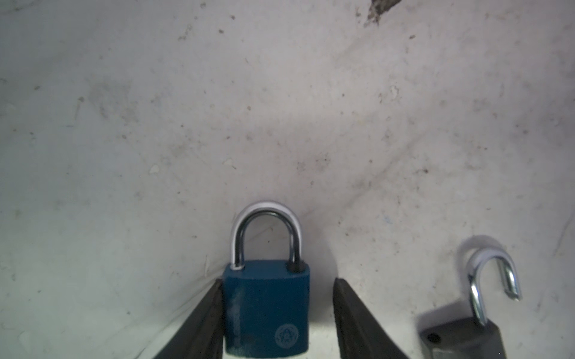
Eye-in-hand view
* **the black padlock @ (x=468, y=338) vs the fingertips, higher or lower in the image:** Lower.
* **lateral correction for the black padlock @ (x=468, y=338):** Right.
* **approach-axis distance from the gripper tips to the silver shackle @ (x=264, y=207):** 1.6 centimeters.
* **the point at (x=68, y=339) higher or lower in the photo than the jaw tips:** Lower.
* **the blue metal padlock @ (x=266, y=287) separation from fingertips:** 1.5 centimeters.
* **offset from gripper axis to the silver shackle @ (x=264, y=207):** Left: 0.7 centimeters; up: 3.4 centimeters.
